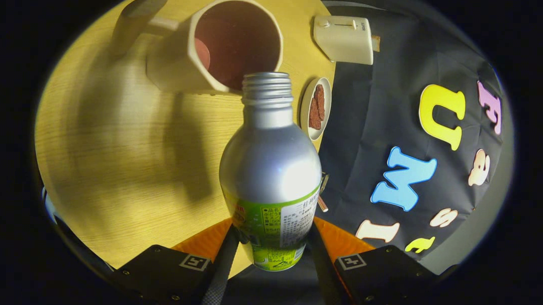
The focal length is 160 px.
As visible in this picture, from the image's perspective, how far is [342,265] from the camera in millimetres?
60

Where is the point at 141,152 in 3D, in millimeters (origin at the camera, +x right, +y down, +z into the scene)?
(-151, -1, 147)

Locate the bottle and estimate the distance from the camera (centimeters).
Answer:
(270, 168), 7.7 centimeters

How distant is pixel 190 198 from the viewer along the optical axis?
0.219 metres

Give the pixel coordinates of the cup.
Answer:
(216,46)

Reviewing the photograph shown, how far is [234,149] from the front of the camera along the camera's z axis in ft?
0.279

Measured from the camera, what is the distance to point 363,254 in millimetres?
66

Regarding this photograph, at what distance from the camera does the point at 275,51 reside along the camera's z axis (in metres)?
0.120

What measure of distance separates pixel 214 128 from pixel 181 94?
7.8cm

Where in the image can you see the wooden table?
(115, 168)

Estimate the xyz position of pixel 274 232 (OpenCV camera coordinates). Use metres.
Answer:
(0.001, 0.058, 0.093)

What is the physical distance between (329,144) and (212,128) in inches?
25.06

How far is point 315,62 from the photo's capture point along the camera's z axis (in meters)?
0.410

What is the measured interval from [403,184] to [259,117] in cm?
85.8

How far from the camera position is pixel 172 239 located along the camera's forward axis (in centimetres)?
19.6

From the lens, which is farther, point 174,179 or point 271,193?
point 174,179

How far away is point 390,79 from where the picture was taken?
1.741 ft

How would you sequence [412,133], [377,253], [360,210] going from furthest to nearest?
[360,210], [412,133], [377,253]

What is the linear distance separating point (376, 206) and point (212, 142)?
2.768ft

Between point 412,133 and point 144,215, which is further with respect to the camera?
point 412,133
